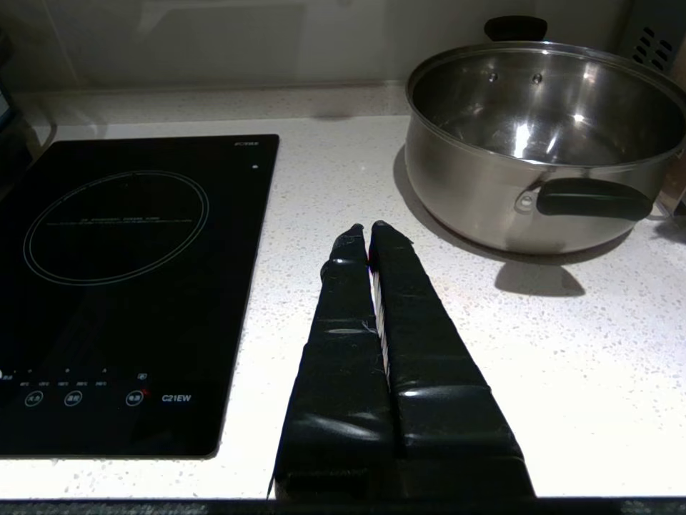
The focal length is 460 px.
Q: whats closer to the camera the black cooktop at [85, 286] or the steel pan at [549, 136]
Options: the steel pan | the black cooktop
A: the black cooktop
Q: The steel pan at [549, 136] to the black cooktop at [85, 286], how far?
Options: 33.6in | 65.1in | 126.3in | 17.3in
A: 17.3in
Q: What is the Euclidean distance between pixel [667, 103] and pixel [242, 332]?
Options: 29.1in | 57.3in | 14.8in | 7.5in
A: 14.8in
Q: What distance separates pixel [208, 189] from pixel [610, 76]?
Options: 1.8in | 15.3in | 3.7in | 7.5in
A: 15.3in
Q: Find the distance between pixel [410, 148] and pixel [266, 261].
Options: 6.1in | 2.5in | 3.9in | 9.4in
A: 6.1in
Q: How far from the camera would you say pixel [242, 332] is?
Options: 9.0in | 13.5in | 20.2in
A: 13.5in
